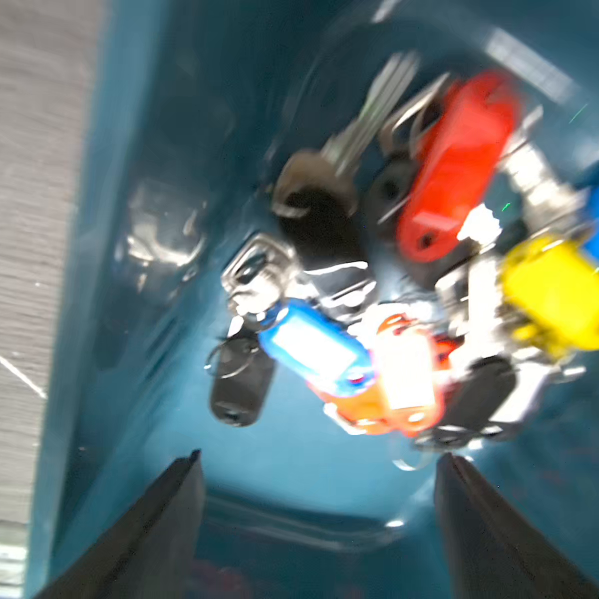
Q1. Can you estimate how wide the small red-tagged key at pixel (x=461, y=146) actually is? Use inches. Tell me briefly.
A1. Width-wise, the small red-tagged key at pixel (x=461, y=146) comes in at 0.8 in.

